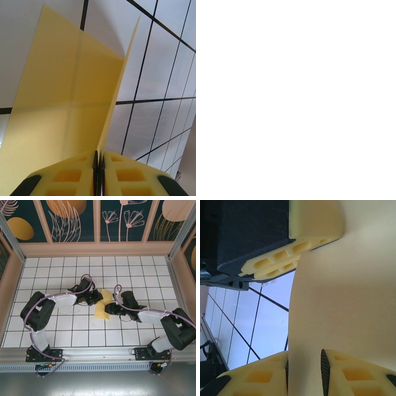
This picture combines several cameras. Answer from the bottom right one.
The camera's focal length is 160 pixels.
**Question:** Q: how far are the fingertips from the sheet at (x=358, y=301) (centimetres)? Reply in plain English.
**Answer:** Measured from the fingertips, the sheet at (x=358, y=301) is 7.0 centimeters away.

